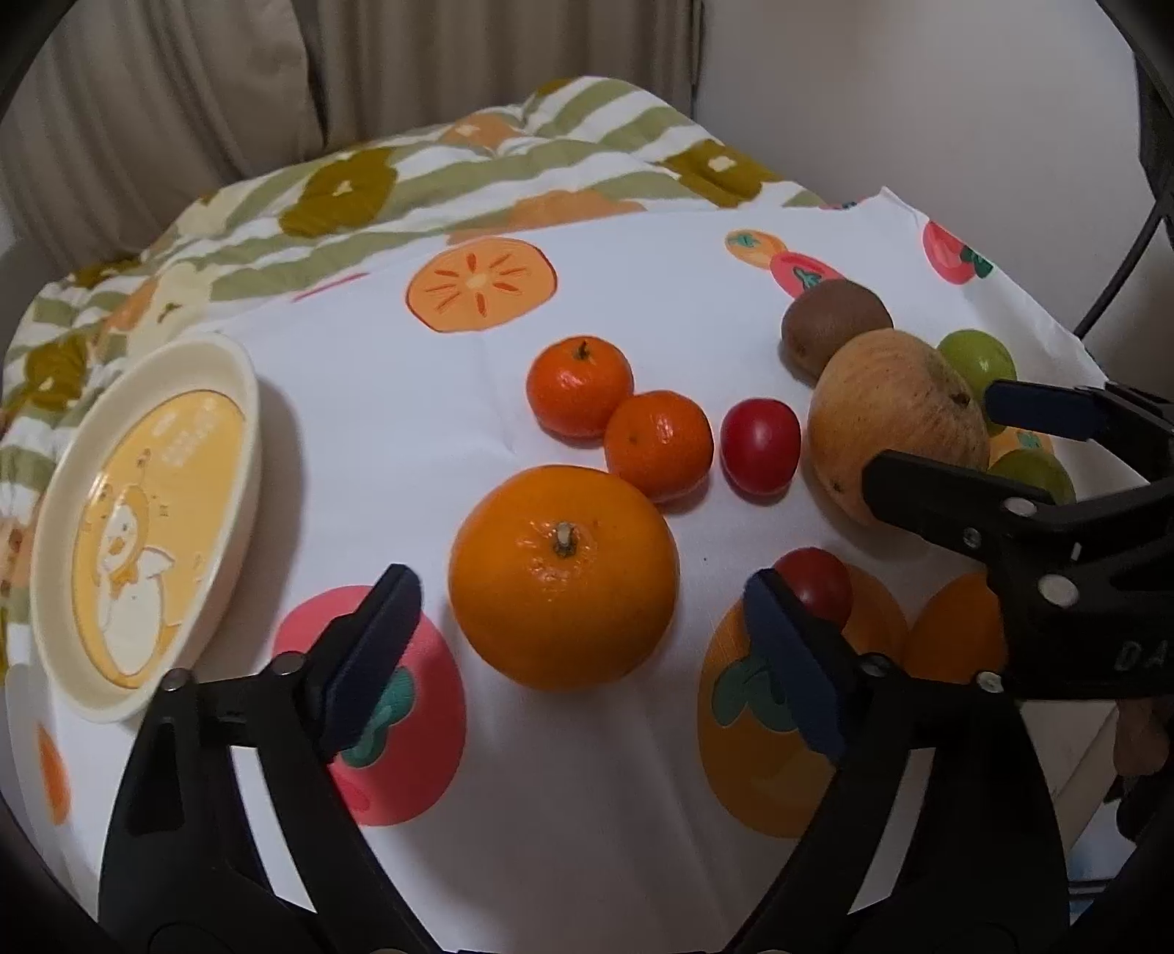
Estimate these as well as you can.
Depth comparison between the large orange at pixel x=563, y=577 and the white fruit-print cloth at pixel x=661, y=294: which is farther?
white fruit-print cloth
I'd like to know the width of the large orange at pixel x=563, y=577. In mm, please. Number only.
56
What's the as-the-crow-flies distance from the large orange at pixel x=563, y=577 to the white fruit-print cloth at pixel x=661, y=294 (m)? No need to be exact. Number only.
0.17
